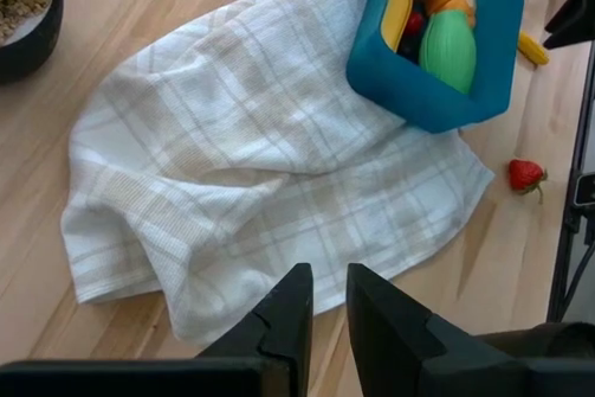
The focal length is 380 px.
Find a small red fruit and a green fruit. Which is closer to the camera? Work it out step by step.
Small red fruit: at (528, 173), depth ≈ 40.4 cm
Green fruit: at (448, 45), depth ≈ 32.9 cm
Depths: 32.9 < 40.4
Answer: green fruit
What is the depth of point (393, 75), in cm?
29.0
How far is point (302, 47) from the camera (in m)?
0.304
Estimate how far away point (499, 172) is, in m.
0.417
